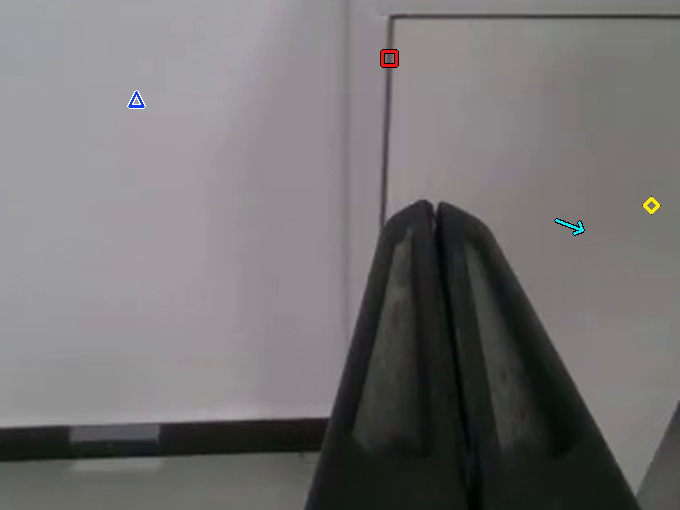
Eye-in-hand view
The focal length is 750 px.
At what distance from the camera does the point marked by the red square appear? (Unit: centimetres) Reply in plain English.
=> Looks like 35.4 centimeters.
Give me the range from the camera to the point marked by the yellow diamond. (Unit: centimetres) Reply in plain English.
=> That's 41.7 centimeters.
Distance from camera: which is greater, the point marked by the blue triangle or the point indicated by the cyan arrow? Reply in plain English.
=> The farther one is the point marked by the blue triangle.
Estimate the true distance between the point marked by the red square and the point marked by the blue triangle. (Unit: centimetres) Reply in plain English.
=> roughly 32.7 centimeters
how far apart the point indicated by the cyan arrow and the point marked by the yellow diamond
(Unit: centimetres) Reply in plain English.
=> About 4.1 centimeters, straight-line.
